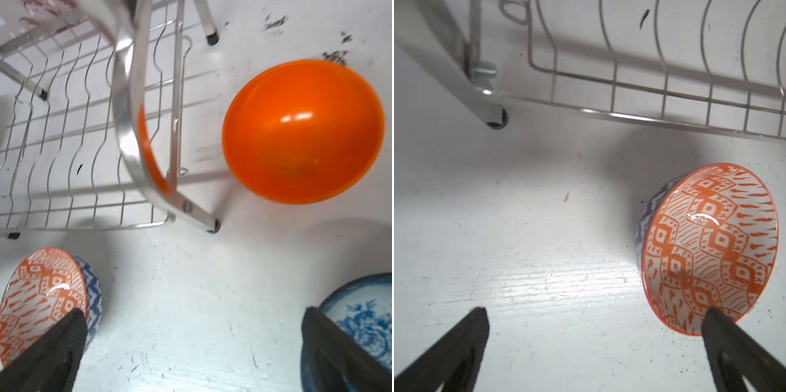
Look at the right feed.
Using depth, how far is the point at (601, 302) from the orange-red patterned bowl at pixel (709, 248)? (Unit: cm) Digits only.
10.7
Please report the distance between the lens and the orange-red patterned bowl at pixel (709, 248). (Unit: cm) Digits only.
19.8
How much distance separates the camera from the point at (591, 363)? (Unit: cm) Digits only.
20.4
What is the depth separation between the point at (475, 247) and the point at (705, 67), the farther of the two? (Unit: cm) Digits only.
2.6
Compare the depth of the point at (712, 237) and the point at (779, 344); which is closer to the camera?
point at (712, 237)
The point at (601, 302) is less than 14 cm from camera, true? (Y/N)
N
distance from camera to the point at (549, 233)? (Unit: cm) Digits only.
17.6
